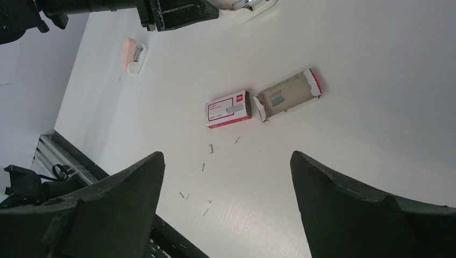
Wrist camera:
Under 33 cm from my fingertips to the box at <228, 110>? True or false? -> True.
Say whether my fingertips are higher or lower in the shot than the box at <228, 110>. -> Lower.
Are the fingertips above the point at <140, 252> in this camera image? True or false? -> True.
